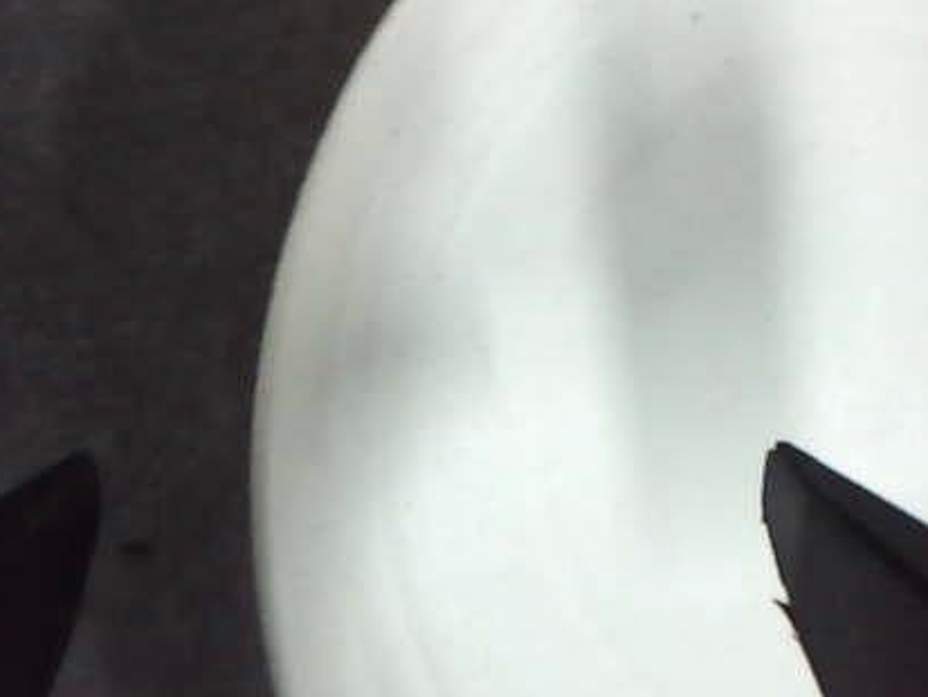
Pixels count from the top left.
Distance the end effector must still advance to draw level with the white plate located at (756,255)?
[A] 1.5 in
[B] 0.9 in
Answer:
A
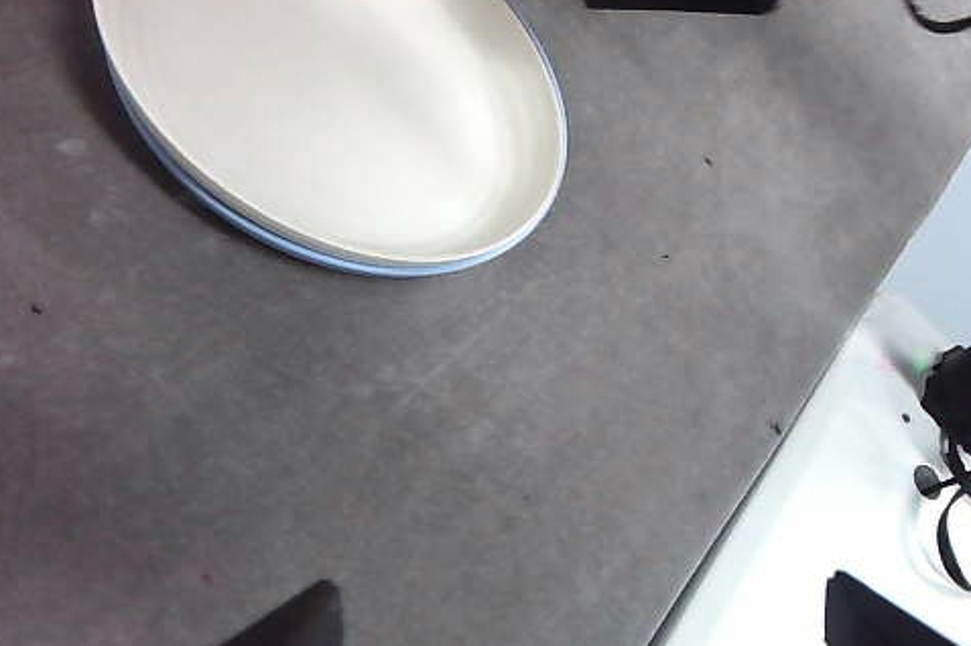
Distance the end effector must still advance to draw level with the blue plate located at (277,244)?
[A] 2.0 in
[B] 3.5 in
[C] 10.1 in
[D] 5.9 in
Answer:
C
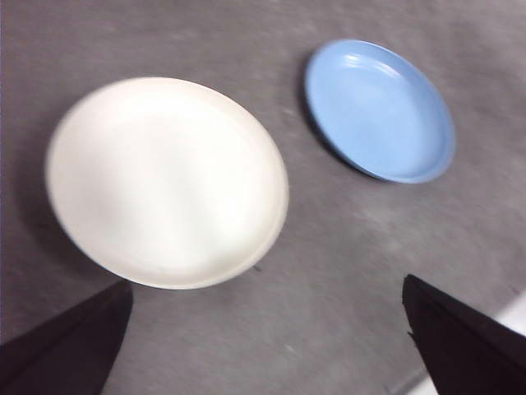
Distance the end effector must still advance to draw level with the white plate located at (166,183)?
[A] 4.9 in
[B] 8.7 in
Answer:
B
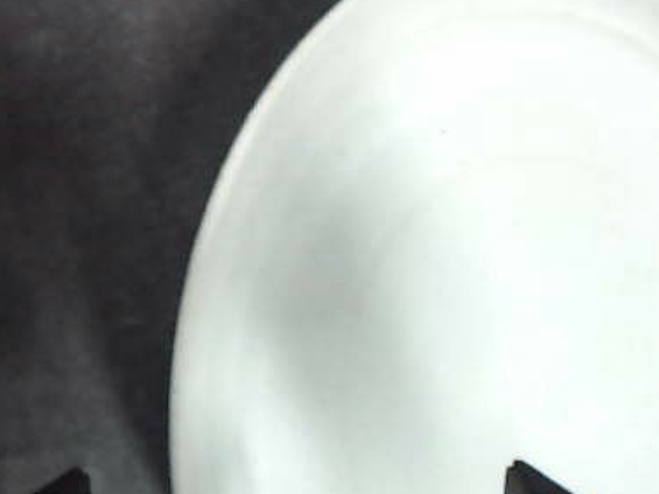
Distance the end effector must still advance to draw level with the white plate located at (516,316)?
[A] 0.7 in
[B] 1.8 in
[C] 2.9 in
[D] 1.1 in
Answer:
C
